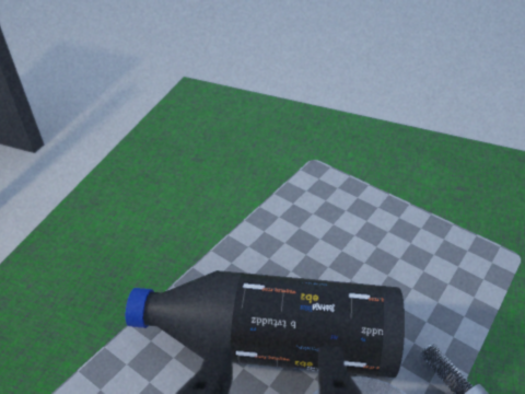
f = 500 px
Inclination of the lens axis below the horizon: 43°
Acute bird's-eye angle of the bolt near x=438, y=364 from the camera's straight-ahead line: 30°
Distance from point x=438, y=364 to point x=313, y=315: 11.2 cm
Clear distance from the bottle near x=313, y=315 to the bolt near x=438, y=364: 2.4 cm
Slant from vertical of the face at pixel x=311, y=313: 69°
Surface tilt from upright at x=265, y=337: 36°
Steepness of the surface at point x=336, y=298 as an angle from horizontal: 3°
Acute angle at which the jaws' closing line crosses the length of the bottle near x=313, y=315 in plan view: 4°
